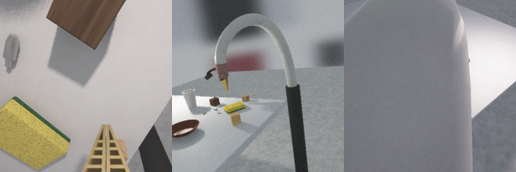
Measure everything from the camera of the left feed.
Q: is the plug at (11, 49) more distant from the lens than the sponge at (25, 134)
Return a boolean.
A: False
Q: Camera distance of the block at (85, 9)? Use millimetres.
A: 108
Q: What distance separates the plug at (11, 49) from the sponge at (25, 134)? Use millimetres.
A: 103
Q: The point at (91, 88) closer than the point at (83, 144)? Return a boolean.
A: True
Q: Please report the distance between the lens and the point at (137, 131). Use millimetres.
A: 207
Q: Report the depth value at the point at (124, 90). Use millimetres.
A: 180
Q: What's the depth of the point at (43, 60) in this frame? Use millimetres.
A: 174
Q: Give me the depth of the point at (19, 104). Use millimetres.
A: 194
